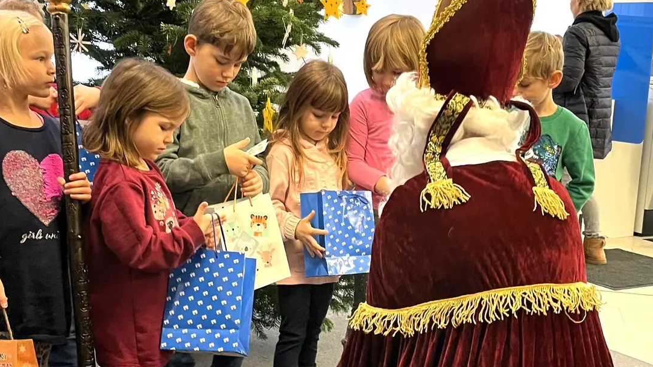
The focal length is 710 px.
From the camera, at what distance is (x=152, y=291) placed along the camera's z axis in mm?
1683

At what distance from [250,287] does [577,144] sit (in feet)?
4.76

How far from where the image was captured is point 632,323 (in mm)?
3444

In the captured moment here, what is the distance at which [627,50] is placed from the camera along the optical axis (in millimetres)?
4940

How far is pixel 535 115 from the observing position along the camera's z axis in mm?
1362

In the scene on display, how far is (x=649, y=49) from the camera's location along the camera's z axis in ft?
16.1

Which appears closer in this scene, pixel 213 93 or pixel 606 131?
pixel 213 93

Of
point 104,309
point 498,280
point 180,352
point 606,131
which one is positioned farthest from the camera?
point 606,131

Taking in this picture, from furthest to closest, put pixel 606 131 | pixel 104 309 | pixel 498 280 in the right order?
pixel 606 131 → pixel 104 309 → pixel 498 280

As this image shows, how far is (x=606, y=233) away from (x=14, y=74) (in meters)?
4.43

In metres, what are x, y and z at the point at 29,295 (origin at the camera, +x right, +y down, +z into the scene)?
(-0.66, 0.25, 1.56)

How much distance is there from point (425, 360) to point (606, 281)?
3132 mm

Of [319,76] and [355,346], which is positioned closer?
[355,346]

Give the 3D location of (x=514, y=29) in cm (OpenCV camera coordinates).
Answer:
(33, -28, 128)

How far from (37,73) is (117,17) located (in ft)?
2.60

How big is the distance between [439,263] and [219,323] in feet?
2.21

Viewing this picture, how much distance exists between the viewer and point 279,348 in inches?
83.5

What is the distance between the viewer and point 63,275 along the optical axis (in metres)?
1.61

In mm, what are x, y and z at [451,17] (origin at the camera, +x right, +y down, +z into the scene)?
(222, -294, 1266)

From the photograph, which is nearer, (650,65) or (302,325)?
(302,325)

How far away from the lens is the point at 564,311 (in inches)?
48.4

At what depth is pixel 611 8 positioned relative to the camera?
4.25 metres

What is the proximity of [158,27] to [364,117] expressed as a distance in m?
0.75
